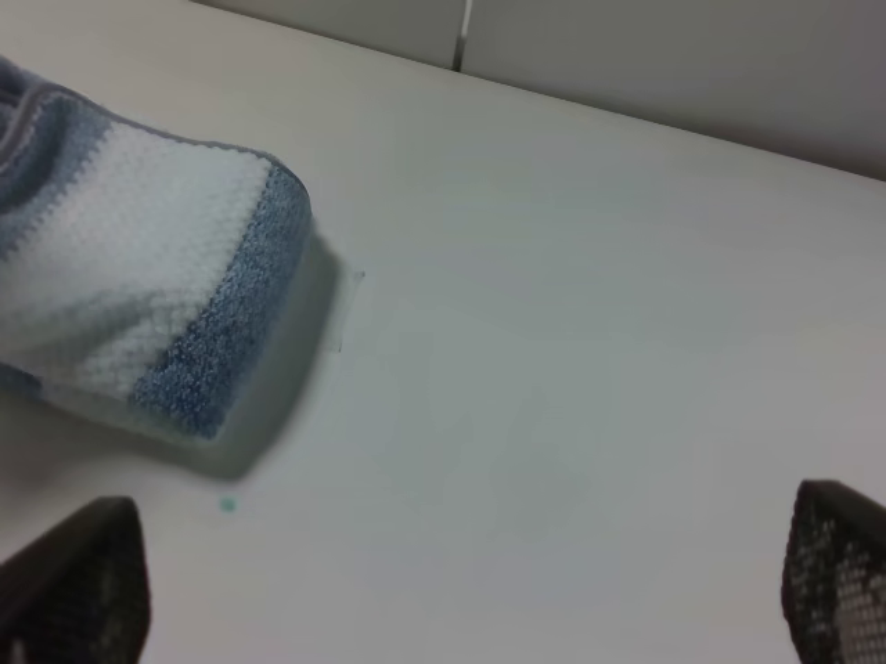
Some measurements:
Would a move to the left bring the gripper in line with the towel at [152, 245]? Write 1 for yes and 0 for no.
1
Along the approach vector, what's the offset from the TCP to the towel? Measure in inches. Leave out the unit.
12.0
